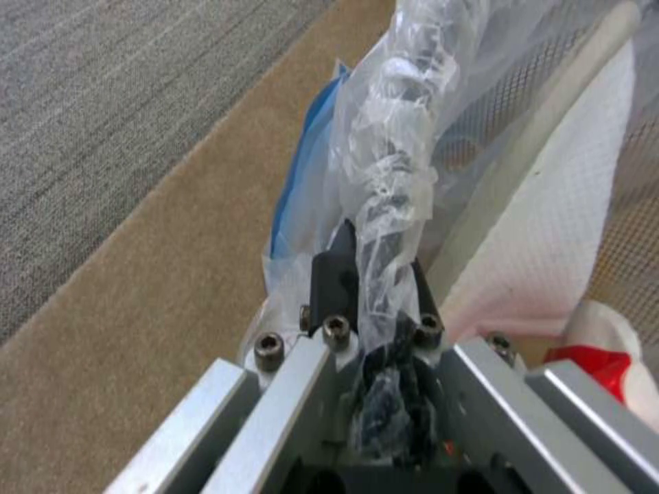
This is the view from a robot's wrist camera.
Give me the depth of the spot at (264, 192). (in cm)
Roughly 48.2cm.
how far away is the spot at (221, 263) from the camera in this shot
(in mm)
Roughly 427mm.
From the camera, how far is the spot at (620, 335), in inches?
Roughly 5.7in.
